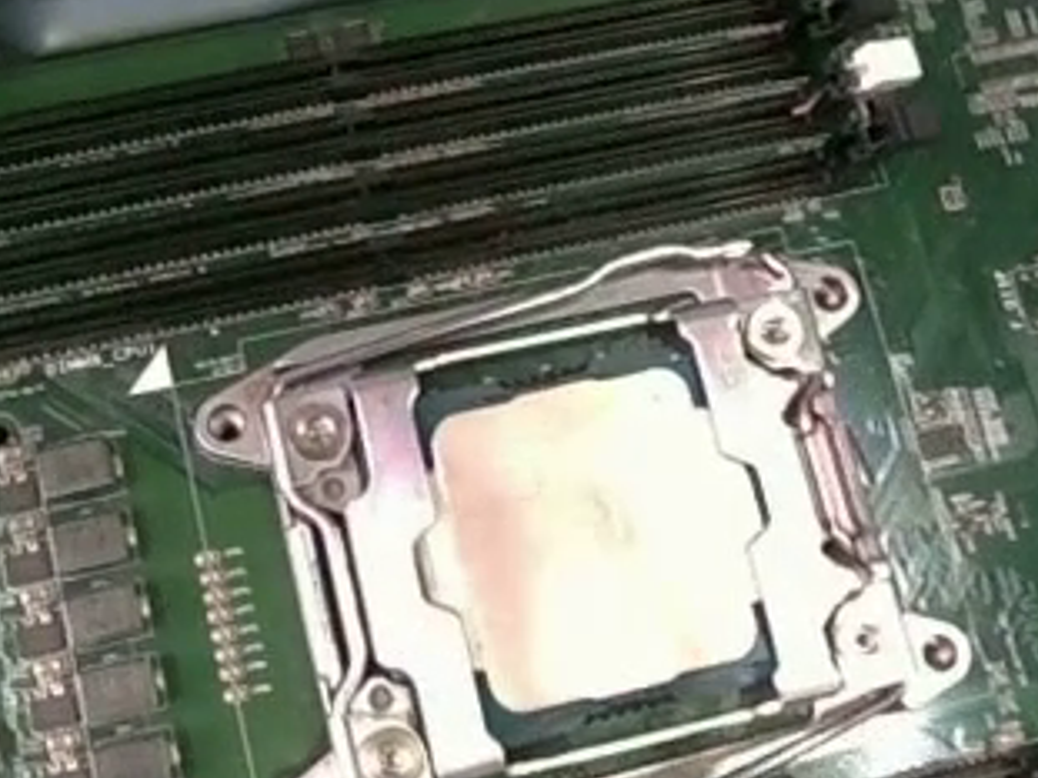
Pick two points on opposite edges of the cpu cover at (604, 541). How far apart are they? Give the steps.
Actual span ≈ 8.2 cm
Opposite edges: (303, 622), (855, 474)
Span in pixels = √((855 - 303)² + (622 - 474)²) = 571 px
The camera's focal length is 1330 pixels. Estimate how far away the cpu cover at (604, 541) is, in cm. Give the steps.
Distance from the camera = focal length · actual span / span in pixels = 1330 · 8.2 / 571 = 19.1 cm
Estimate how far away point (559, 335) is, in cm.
19.3
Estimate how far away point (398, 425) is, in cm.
18.9
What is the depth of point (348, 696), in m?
0.18
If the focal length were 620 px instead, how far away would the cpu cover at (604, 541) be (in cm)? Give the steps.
Distance from the camera = focal length · actual span / span in pixels = 620 · 8.2 / 571 = 8.9 cm
